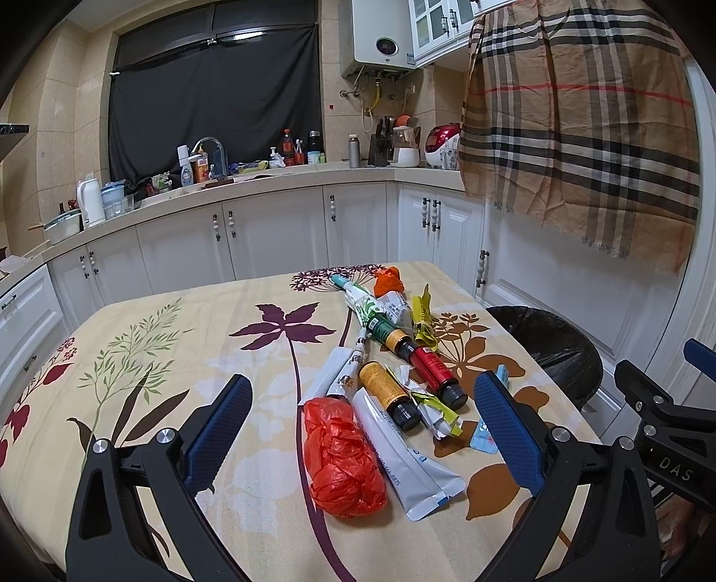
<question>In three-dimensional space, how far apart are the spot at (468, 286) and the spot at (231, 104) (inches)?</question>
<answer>approx. 67.2 in</answer>
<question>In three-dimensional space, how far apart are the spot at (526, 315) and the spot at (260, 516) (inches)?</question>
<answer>approx. 21.5 in</answer>
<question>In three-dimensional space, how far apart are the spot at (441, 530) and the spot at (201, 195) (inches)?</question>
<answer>approx. 47.6 in</answer>
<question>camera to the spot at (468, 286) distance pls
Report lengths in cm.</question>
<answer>approx. 87.2 cm</answer>
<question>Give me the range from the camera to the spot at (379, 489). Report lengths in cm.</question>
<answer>approx. 13.1 cm</answer>
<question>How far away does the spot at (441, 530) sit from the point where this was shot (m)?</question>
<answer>approx. 0.122 m</answer>
